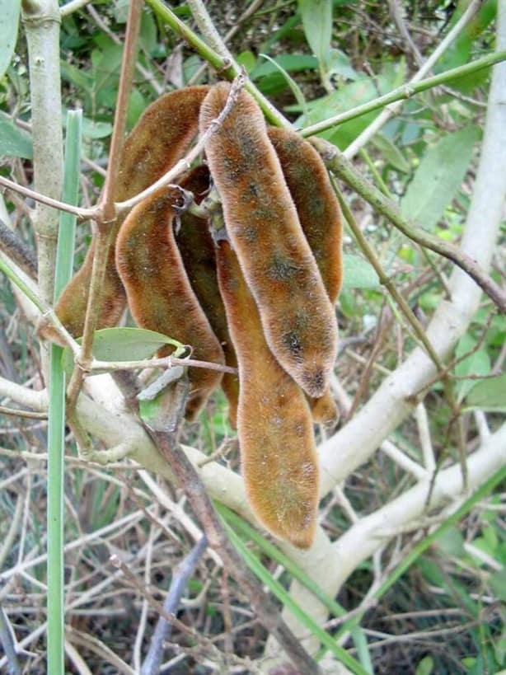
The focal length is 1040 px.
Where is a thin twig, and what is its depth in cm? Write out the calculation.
Location: (156, 364)
Endpoints: (86, 367), (235, 367)
Apparent size = 235 − 86 = 149 px
Real size ≈ 3.7 cm
Depth = focal length × real size / apparent size = 1040 × 3.7 / 149 = 25.8 cm
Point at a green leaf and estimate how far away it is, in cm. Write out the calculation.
Location: (123, 345)
Endpoints: (63, 354), (180, 342)
Apparent size = √((180 − 63)² + (354 − 342)²) = 118 px
Real size ≈ 3.0 cm
Depth = focal length × real size / apparent size = 1040 × 3.0 / 118 = 26.4 cm
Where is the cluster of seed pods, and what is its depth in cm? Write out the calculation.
Location: (234, 283)
Endpoints: (185, 89), (303, 547)
Apparent size = √((303 − 185)² + (547 − 89)²) = 473 px
Real size ≈ 12.7 cm
Depth = focal length × real size / apparent size = 1040 × 12.7 / 473 = 27.9 cm
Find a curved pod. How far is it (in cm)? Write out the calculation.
Location: (269, 241)
Endpoints: (217, 85), (321, 394)
Apparent size = √((321 − 217)² + (394 − 85)²) = 326 px
Real size ≈ 8.2 cm
Depth = focal length × real size / apparent size = 1040 × 8.2 / 326 = 26.2 cm
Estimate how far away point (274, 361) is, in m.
0.279
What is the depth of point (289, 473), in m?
0.276
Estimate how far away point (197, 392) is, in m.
0.310
